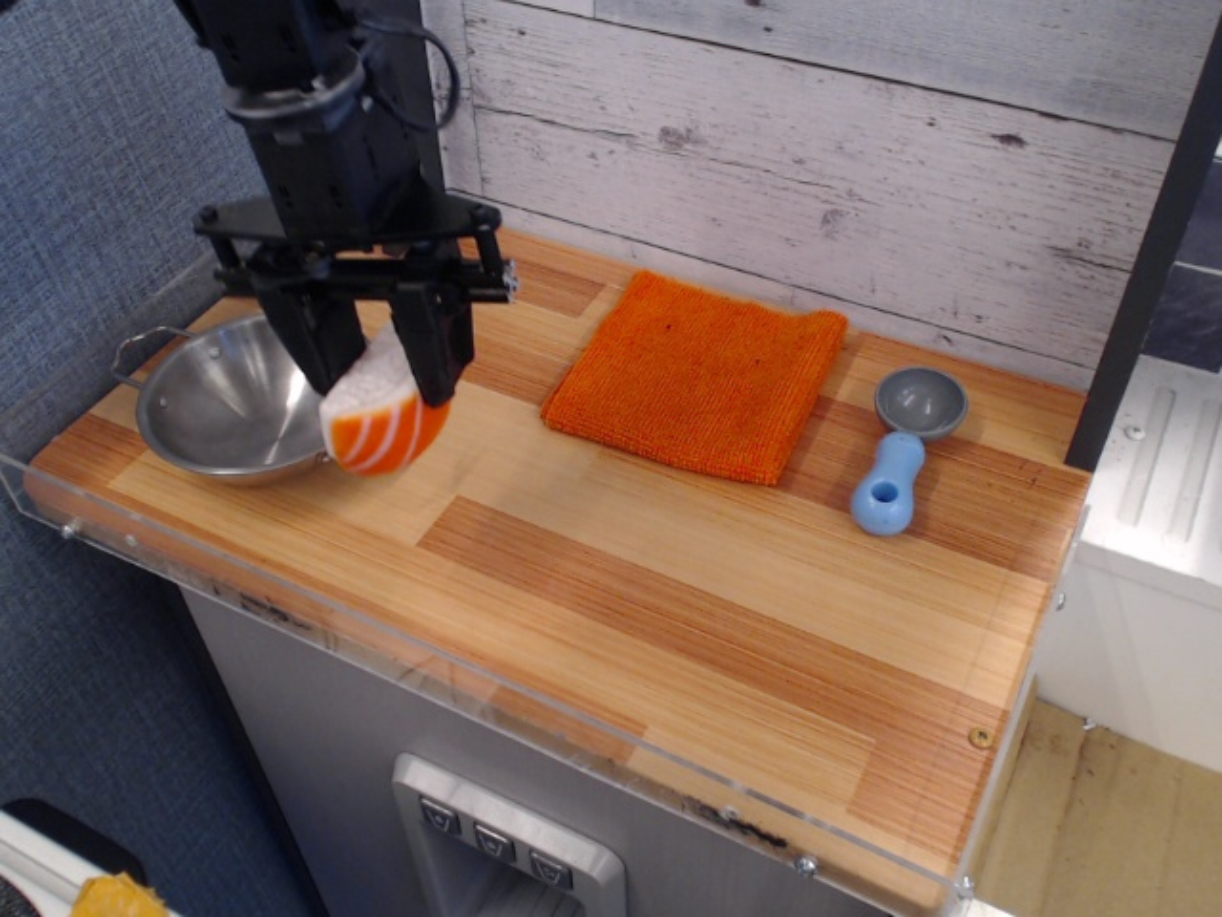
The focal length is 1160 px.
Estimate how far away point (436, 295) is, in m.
0.349
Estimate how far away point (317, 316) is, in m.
0.377
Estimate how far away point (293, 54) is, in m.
0.307
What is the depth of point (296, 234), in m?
0.348
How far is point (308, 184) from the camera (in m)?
0.334
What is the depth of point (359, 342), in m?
0.405
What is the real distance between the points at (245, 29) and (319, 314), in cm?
9.9
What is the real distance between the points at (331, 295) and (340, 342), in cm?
2.6
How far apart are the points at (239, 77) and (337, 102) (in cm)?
2.7
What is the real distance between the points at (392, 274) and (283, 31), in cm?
8.0
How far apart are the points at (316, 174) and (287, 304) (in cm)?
5.0
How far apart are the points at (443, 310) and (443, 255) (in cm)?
1.7
